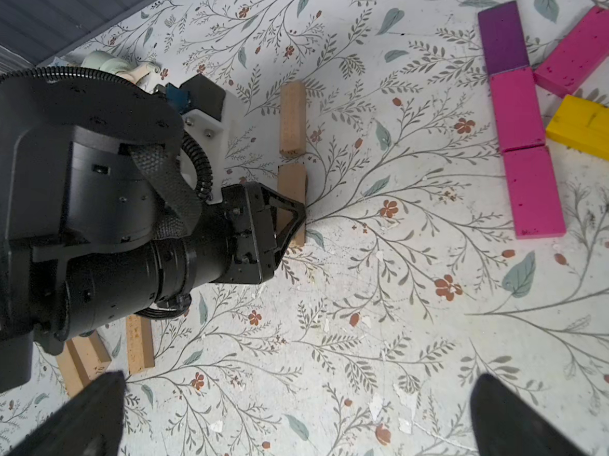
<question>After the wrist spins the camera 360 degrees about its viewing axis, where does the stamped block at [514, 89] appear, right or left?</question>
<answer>right</answer>
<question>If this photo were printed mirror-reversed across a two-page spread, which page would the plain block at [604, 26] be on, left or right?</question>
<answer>left</answer>
